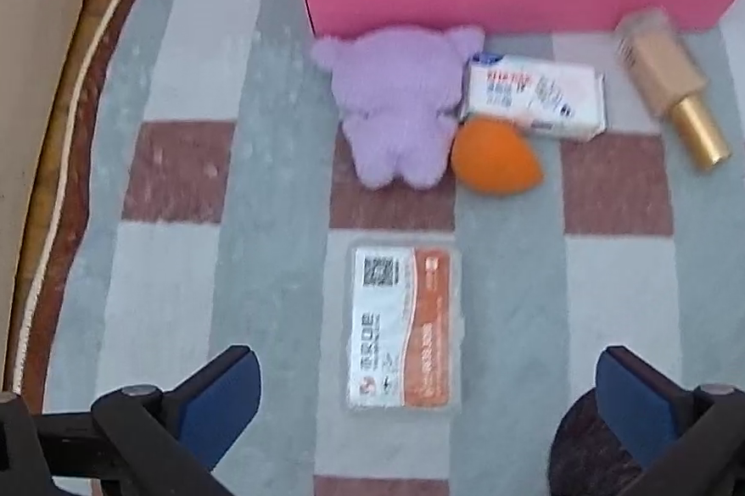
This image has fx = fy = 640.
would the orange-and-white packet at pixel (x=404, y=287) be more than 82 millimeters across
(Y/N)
N
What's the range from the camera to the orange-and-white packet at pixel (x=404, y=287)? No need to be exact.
31 centimeters
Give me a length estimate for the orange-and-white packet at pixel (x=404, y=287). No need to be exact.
8 centimeters
